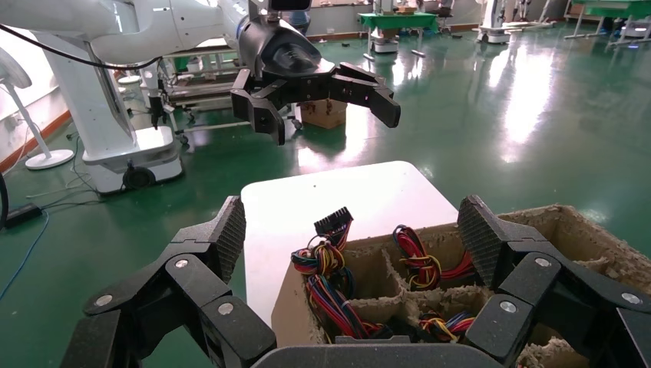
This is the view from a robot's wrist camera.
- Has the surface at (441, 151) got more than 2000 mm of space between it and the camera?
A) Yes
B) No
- A)
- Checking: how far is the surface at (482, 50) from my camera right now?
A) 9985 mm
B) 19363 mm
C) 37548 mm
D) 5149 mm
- D)
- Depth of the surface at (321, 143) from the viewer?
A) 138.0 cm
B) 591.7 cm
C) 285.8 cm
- C)
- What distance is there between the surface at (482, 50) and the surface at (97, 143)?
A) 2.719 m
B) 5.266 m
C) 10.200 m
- B)
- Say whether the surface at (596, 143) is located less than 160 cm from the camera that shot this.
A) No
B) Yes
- A)
